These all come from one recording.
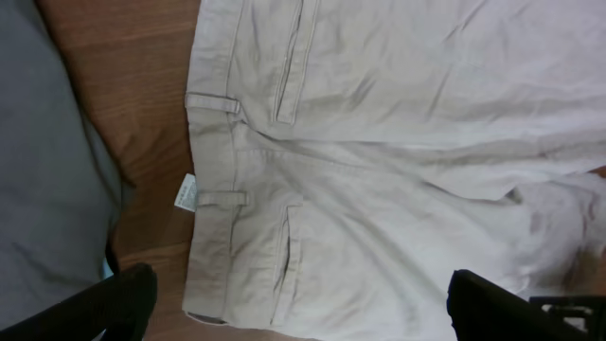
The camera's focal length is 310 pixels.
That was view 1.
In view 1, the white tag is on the left.
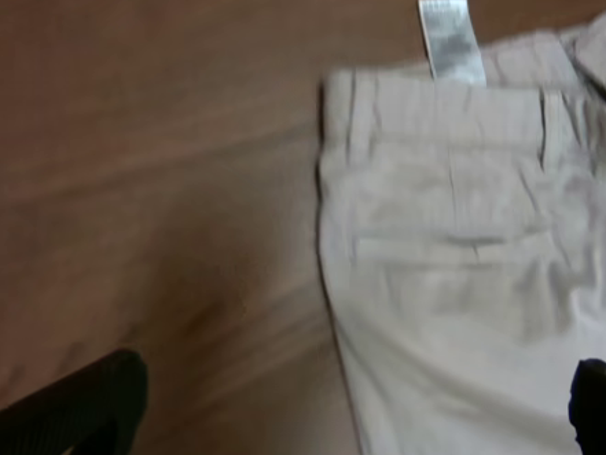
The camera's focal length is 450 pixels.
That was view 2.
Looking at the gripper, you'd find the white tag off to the right in this shot.
